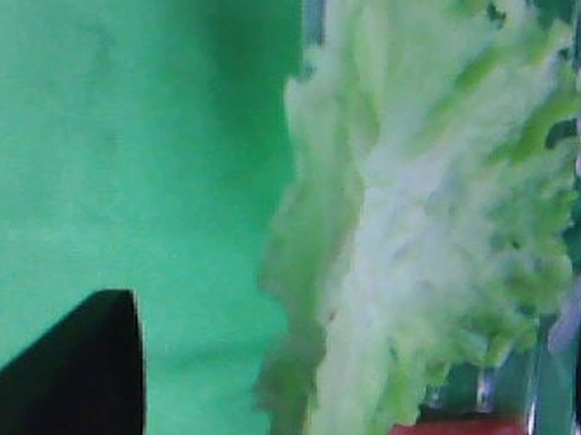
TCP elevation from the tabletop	6 centimeters.
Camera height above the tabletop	16 centimeters.
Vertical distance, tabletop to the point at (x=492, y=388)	0 centimeters.
